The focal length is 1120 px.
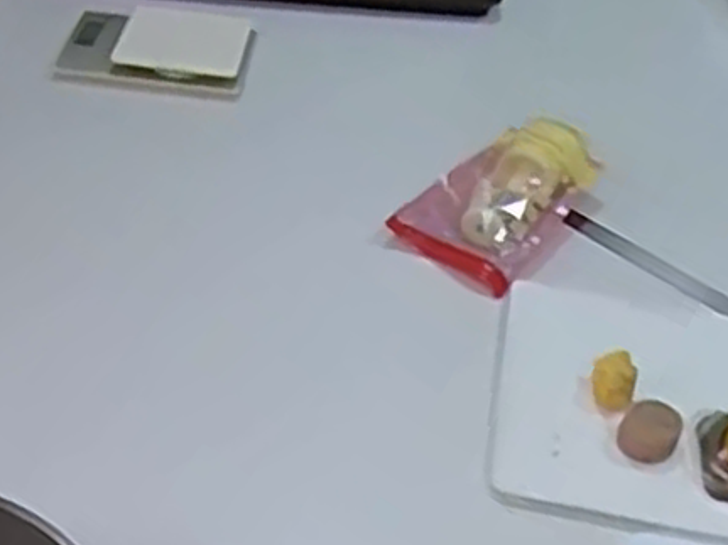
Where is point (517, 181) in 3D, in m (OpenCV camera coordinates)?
(0.148, -0.088, 1.108)

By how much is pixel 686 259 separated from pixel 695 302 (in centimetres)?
52.4

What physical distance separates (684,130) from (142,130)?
0.757 meters

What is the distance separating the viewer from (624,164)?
63.53 inches

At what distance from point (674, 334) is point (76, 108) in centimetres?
67.6

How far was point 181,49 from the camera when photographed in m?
1.297

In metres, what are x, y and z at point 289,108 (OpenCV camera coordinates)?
(-0.088, -0.192, 1.319)

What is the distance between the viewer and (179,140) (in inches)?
49.60

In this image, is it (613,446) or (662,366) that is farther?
(662,366)

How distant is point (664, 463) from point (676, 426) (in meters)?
0.031

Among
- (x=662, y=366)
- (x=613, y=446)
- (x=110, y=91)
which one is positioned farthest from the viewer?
(x=110, y=91)

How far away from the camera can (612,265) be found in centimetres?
104.1

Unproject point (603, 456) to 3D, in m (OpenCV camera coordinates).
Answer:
(0.181, 0.140, 0.865)

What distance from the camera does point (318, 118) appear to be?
4.343ft

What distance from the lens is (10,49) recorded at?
127.3 cm

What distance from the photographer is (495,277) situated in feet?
3.407

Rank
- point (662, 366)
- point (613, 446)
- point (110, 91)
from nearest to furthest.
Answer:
point (613, 446)
point (662, 366)
point (110, 91)

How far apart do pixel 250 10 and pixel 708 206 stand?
0.648 metres

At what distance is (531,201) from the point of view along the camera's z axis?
43.10 inches

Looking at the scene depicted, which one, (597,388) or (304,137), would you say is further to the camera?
(304,137)

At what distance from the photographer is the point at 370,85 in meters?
1.355

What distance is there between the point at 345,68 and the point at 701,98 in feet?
1.742
